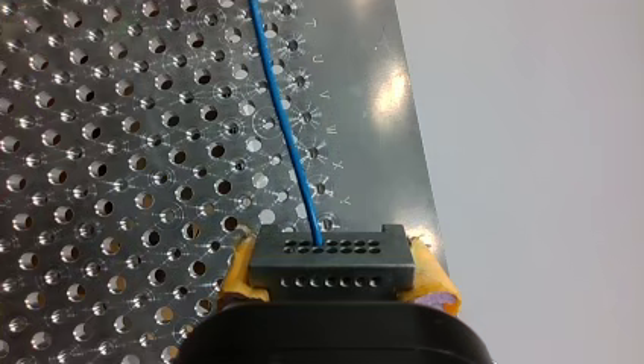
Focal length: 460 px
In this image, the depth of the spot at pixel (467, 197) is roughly 10.5 inches.
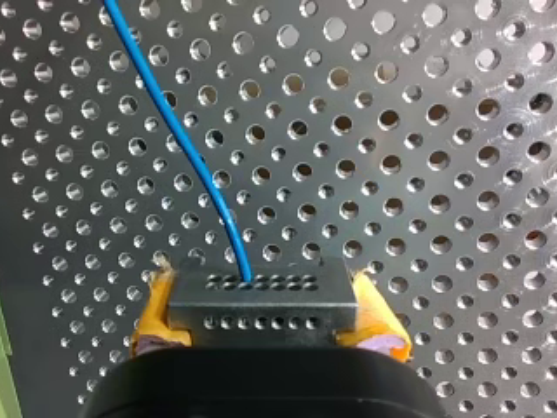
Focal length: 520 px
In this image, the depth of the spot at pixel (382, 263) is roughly 10.2 inches.
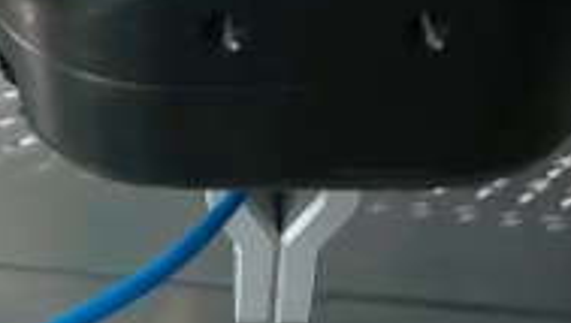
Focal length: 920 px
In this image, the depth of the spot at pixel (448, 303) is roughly 13.8 inches.
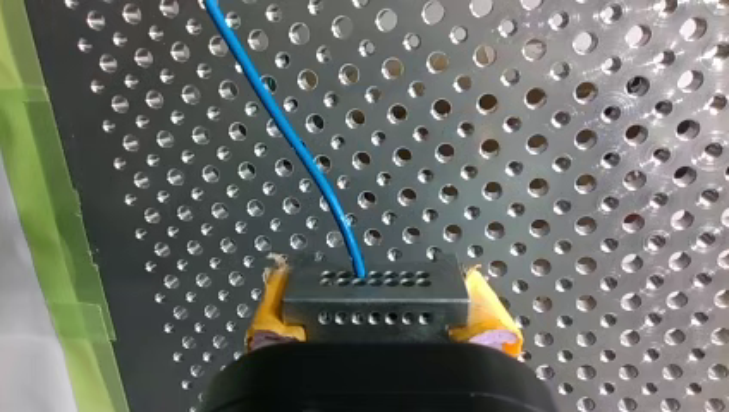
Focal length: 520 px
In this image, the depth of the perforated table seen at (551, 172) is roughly 9.2 inches.
